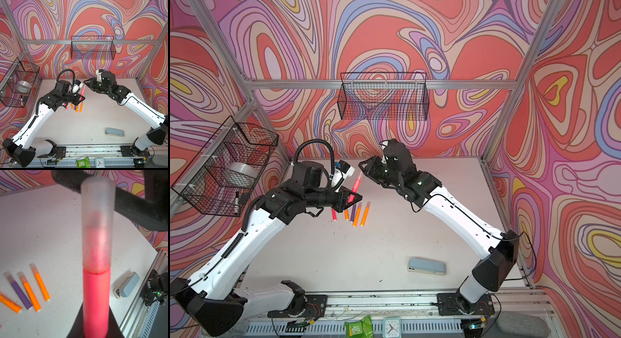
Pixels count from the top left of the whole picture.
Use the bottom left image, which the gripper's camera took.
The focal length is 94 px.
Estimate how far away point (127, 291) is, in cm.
38.1
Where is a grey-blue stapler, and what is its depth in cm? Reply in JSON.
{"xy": [126, 285], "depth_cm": 39.3}
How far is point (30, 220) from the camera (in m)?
0.403
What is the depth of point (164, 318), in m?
0.476
